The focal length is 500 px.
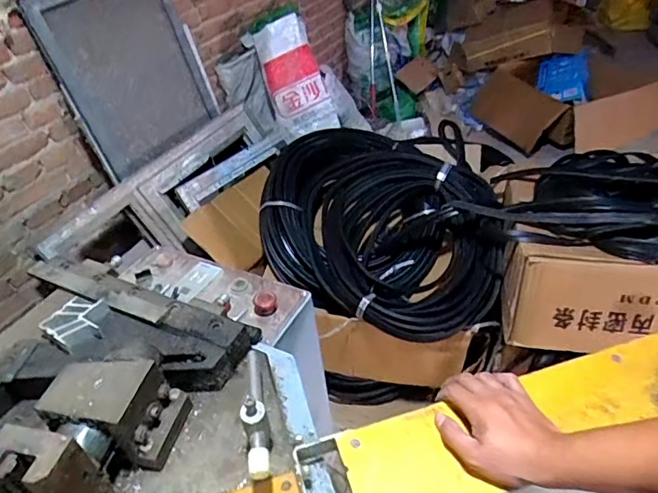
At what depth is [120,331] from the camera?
690 mm

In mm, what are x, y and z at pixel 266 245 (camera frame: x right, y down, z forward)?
(-200, -4, 1587)

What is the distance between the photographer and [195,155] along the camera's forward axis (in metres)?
1.819

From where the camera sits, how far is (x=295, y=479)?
55.4 centimetres

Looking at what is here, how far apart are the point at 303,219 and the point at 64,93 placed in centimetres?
84.3

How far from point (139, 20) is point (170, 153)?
0.464 m

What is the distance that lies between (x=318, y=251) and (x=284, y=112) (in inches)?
35.27

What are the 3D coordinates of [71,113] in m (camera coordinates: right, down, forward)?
(-0.833, -0.431, 1.607)

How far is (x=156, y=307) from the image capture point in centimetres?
70.9

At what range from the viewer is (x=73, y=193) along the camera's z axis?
168.0 cm

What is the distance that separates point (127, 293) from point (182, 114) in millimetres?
1322

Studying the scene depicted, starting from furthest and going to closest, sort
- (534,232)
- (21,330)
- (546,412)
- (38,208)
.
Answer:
(38,208) > (534,232) > (21,330) > (546,412)

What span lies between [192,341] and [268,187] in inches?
37.54

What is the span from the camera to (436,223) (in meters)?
1.499

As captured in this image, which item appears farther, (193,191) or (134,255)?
(134,255)

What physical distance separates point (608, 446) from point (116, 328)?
60.4 centimetres

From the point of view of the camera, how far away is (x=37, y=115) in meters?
1.520

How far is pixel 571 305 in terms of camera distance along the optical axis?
1157mm

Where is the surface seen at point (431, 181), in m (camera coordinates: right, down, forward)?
(0.324, -0.206, 1.593)

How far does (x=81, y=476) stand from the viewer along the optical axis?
495mm

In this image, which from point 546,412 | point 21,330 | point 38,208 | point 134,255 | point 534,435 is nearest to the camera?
point 534,435

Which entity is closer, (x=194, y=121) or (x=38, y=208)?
(x=38, y=208)

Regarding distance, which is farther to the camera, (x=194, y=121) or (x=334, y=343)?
(x=194, y=121)
